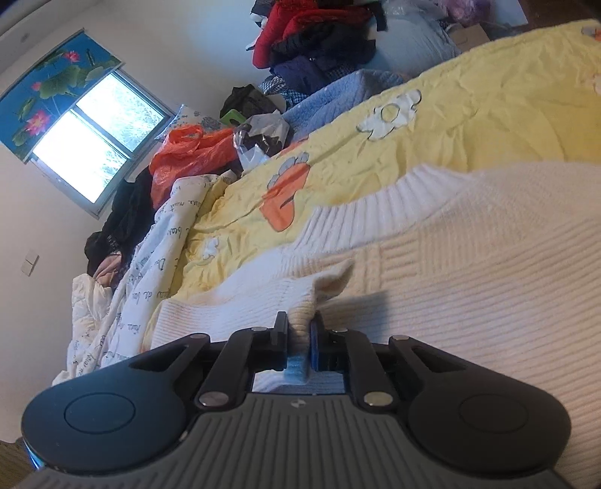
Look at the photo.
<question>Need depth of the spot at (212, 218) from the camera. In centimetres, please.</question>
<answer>57.4</answer>
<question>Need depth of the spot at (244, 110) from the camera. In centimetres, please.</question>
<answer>212.9</answer>
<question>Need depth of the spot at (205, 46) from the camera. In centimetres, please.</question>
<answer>192.4</answer>
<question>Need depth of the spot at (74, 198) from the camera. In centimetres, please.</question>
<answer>156.9</answer>
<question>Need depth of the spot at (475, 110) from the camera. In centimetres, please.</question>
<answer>21.9</answer>
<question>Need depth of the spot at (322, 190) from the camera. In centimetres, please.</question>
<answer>32.9</answer>
